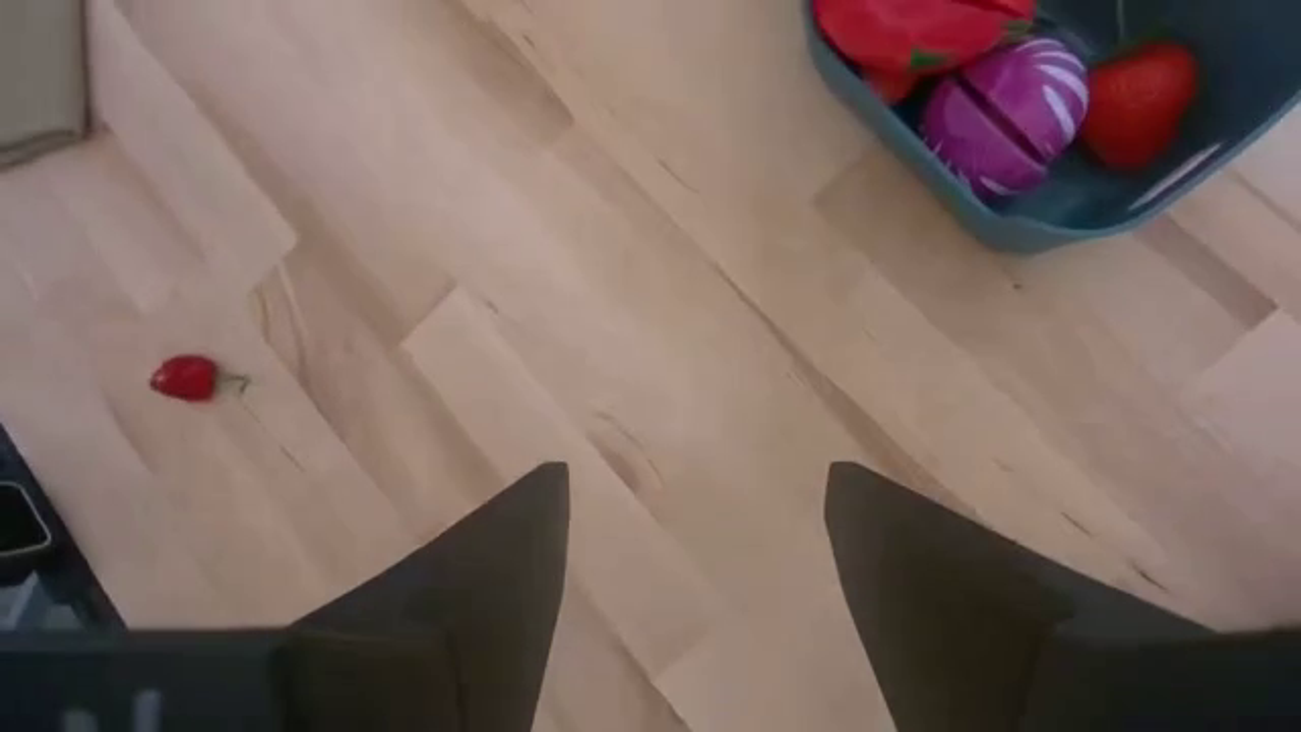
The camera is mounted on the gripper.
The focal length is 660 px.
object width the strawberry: 33 millimetres
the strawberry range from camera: 225 millimetres
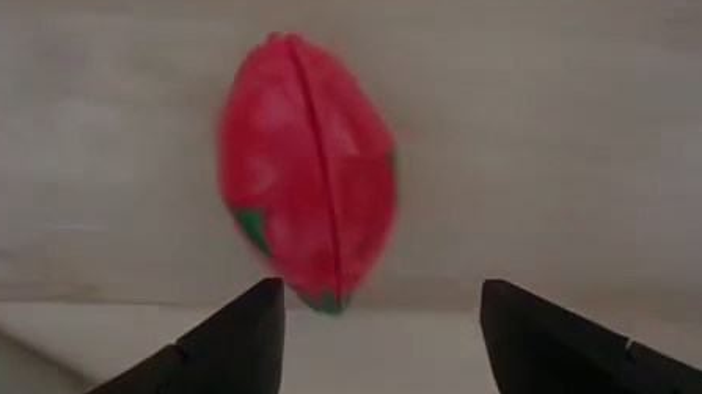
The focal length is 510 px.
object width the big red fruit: 57 millimetres
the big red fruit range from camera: 119 millimetres
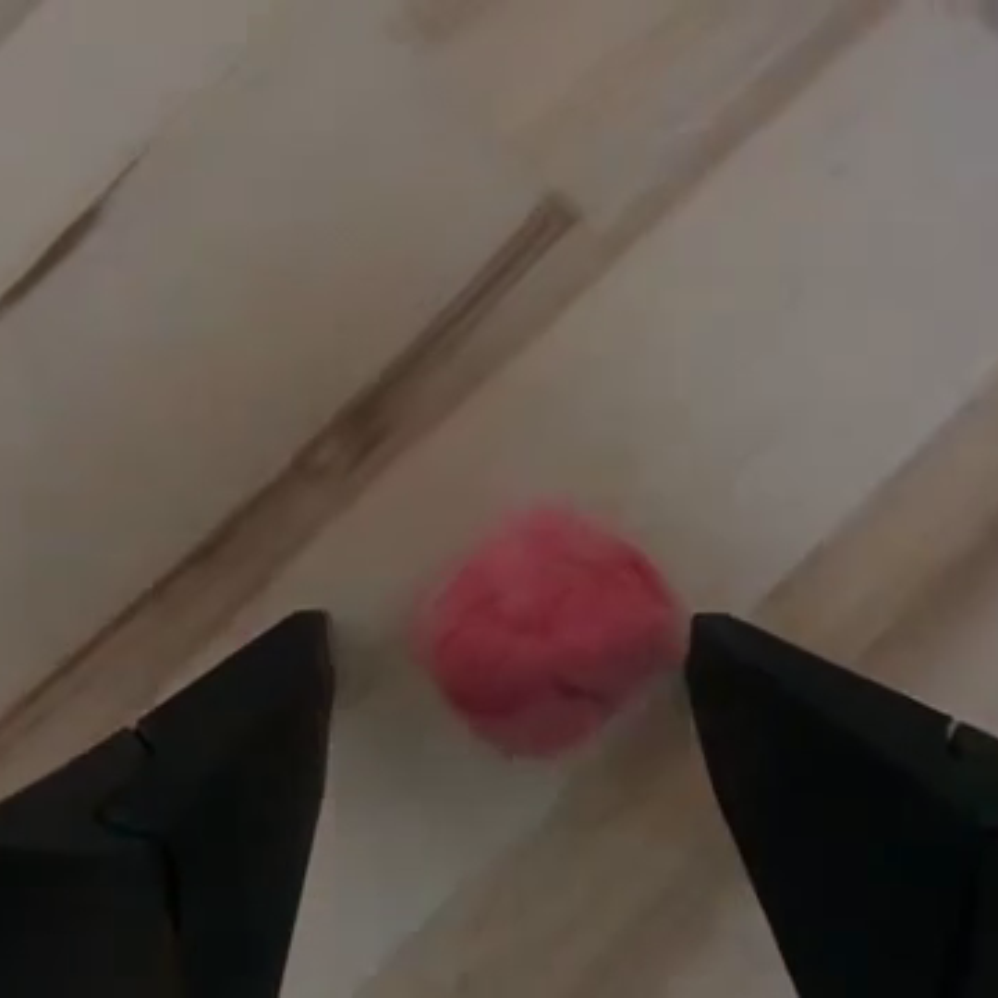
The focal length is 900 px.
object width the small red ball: 29 millimetres
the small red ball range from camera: 106 millimetres
